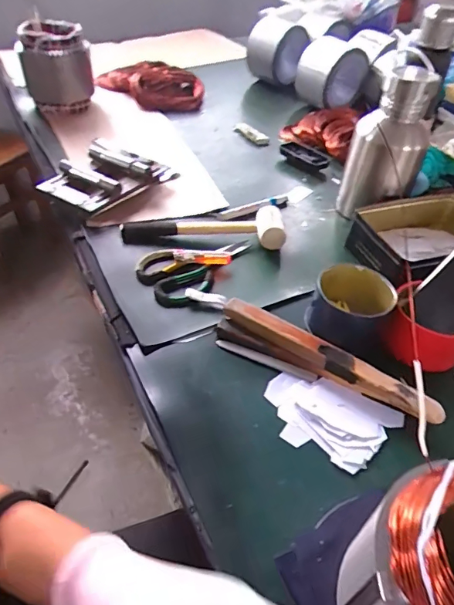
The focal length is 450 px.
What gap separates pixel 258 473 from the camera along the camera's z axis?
0.46 meters

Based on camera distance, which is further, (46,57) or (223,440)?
(46,57)

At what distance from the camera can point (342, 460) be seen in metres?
0.47

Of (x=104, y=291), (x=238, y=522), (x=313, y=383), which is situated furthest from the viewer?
(x=104, y=291)

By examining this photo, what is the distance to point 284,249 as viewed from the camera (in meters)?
0.73

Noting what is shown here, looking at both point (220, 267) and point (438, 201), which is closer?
point (220, 267)

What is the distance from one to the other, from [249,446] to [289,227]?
0.43 metres

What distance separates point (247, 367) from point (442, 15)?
0.65 metres

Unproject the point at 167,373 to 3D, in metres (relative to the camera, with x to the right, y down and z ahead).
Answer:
(-0.071, 0.085, 0.531)

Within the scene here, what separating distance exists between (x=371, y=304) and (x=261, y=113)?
0.83 meters

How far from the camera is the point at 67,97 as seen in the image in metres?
1.09

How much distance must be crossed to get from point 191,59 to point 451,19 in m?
0.85

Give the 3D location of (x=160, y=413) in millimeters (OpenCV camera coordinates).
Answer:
(-74, 123, 492)

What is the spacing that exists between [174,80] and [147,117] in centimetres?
16.6

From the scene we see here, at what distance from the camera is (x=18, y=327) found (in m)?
1.67

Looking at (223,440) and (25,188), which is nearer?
(223,440)

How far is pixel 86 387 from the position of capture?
4.626ft

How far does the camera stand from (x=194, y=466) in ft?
1.51

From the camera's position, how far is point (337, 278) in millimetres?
609

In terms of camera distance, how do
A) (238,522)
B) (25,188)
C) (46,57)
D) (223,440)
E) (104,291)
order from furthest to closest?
(25,188) → (46,57) → (104,291) → (223,440) → (238,522)

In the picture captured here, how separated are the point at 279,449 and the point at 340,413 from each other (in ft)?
0.28

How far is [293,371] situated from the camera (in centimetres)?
54.9

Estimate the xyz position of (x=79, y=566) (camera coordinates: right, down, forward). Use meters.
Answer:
(-0.086, 0.153, 0.258)
